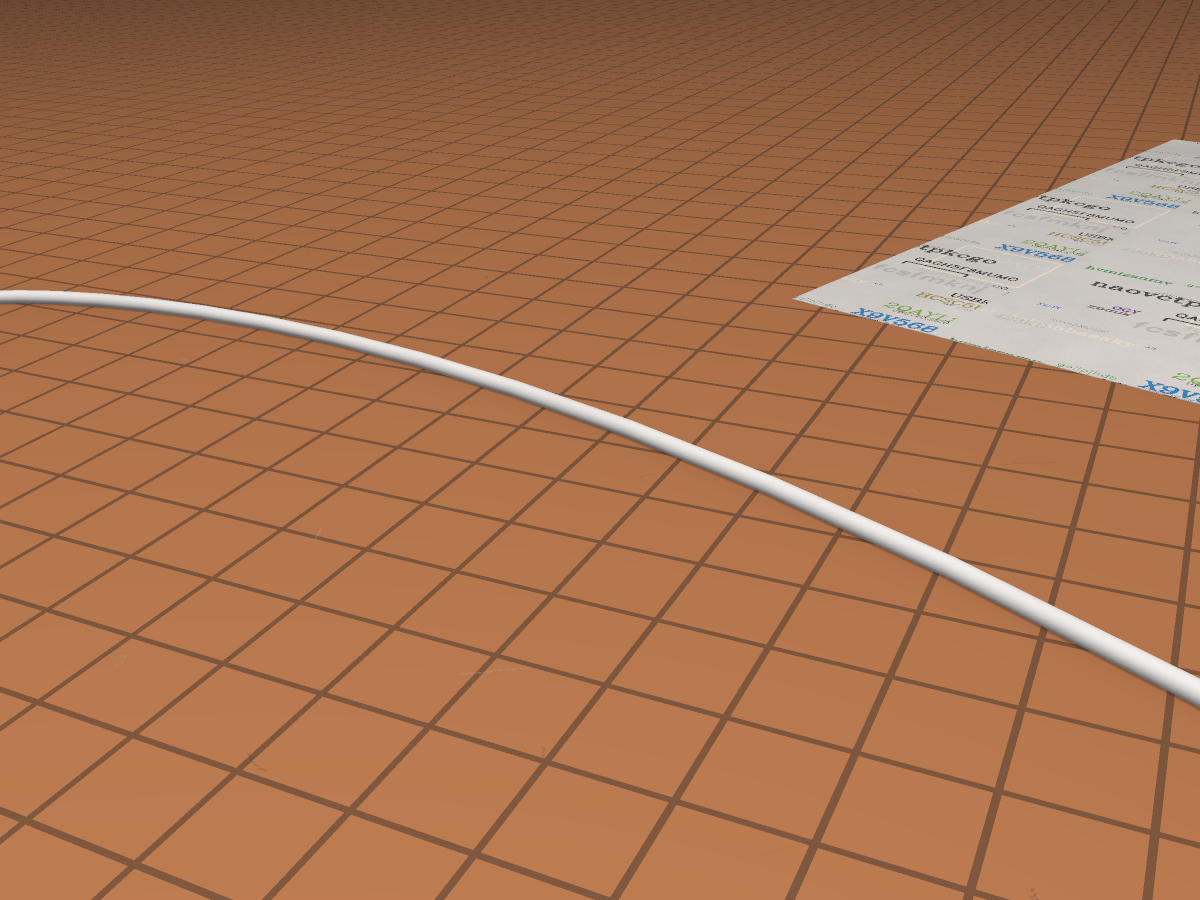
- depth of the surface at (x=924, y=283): 40.1 cm
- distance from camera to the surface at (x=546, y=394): 31.8 cm
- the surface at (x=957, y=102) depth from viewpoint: 67.6 cm
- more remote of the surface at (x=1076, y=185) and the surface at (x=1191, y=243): the surface at (x=1076, y=185)
